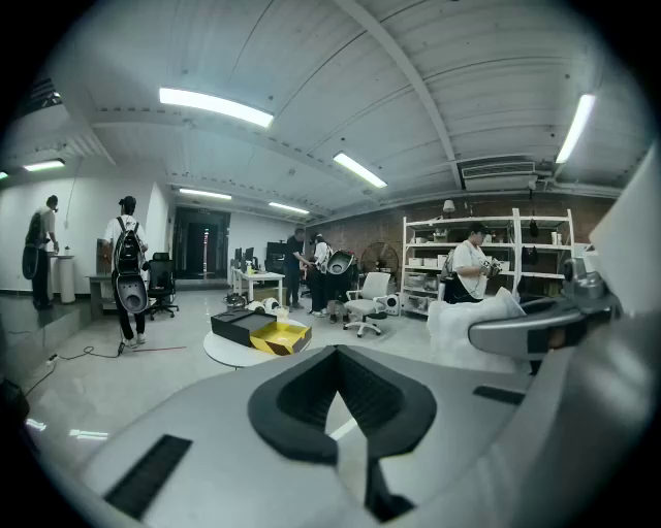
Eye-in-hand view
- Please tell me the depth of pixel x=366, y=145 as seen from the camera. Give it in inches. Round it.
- The camera is 76 in from pixel x=366, y=145.
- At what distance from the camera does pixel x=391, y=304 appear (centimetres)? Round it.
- Roughly 279 cm.
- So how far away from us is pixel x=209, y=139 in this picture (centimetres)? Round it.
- Pixel x=209, y=139 sits about 153 cm away.
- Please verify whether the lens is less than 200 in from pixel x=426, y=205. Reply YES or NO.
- YES
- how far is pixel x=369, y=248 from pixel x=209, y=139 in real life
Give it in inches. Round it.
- Approximately 153 in.
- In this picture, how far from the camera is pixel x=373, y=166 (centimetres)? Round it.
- Pixel x=373, y=166 sits about 245 cm away.
